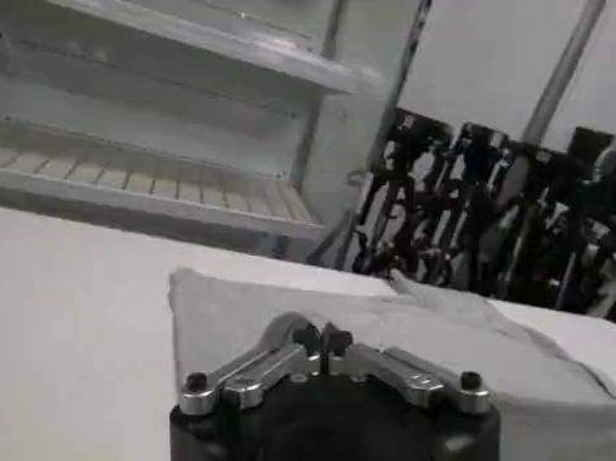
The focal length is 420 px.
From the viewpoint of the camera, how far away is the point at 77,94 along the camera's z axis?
111.0 centimetres

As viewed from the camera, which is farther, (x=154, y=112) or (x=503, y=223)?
(x=503, y=223)

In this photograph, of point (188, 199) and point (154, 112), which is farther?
point (154, 112)

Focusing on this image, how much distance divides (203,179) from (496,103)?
131.4 cm

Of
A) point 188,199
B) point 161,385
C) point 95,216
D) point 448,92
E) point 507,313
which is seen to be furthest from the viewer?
point 448,92

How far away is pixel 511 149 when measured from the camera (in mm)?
1523

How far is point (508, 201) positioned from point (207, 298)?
132.0 centimetres

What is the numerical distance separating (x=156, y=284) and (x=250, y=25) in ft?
3.23

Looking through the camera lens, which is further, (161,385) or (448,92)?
(448,92)

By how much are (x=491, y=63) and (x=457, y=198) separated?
799 mm

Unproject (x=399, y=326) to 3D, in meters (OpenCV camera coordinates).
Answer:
(0.119, 0.126, 0.544)

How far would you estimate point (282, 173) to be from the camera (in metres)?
1.34

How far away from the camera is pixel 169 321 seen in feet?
1.40

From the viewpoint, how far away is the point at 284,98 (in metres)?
1.27

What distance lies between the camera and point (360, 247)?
1.30 metres

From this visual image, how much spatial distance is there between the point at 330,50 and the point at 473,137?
49.4 centimetres

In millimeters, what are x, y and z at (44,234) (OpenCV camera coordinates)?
(-328, 6, 502)

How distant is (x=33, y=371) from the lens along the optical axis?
12.48 inches

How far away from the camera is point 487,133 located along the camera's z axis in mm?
1260

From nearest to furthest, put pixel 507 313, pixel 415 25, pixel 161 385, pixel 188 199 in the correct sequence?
1. pixel 161 385
2. pixel 507 313
3. pixel 415 25
4. pixel 188 199

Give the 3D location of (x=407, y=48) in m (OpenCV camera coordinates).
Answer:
(0.198, -0.366, 0.839)

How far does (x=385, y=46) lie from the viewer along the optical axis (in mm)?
915

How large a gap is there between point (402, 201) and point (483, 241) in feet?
1.95
